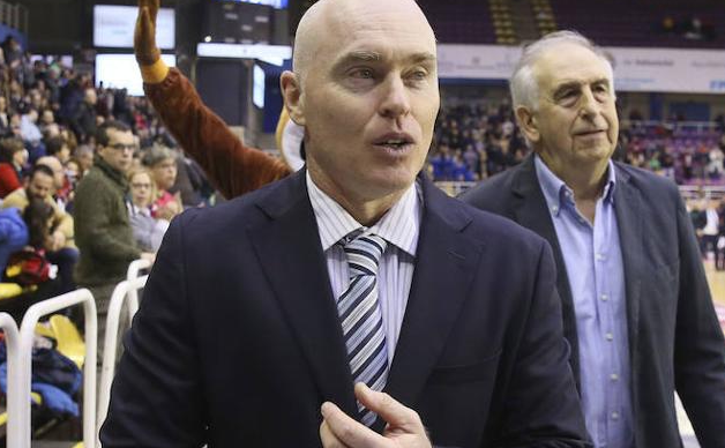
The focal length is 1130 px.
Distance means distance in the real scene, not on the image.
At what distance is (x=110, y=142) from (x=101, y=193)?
253mm

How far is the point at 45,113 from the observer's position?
15.1m

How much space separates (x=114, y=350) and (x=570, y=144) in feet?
7.95

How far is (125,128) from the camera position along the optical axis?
516 cm

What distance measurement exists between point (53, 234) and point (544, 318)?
579cm

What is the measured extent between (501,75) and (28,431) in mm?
31207

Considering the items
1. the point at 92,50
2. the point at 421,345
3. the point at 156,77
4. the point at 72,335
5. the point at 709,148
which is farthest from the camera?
the point at 709,148

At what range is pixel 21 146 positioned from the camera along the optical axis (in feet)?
29.9

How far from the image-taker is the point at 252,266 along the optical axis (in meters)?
1.31

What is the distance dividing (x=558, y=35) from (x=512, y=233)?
44.8 inches

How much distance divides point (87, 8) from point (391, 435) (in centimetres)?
2639

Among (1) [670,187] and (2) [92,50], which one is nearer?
(1) [670,187]

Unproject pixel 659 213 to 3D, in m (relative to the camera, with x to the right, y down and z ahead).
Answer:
(0.60, -0.02, 2.38)

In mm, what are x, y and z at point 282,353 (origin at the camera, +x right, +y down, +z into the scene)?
(-90, 146, 1267)

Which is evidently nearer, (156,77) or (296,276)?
(296,276)

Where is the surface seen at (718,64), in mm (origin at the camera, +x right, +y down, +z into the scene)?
(10290, -4630, 34517)

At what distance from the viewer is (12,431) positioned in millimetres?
2985

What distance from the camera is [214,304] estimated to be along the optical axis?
1292 mm

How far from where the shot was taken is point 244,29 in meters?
26.0

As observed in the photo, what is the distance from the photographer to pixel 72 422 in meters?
4.78

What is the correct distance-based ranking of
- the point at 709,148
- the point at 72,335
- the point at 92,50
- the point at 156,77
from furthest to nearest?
the point at 709,148
the point at 92,50
the point at 72,335
the point at 156,77

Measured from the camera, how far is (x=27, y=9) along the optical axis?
26.4 metres

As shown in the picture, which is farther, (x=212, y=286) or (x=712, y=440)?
(x=712, y=440)
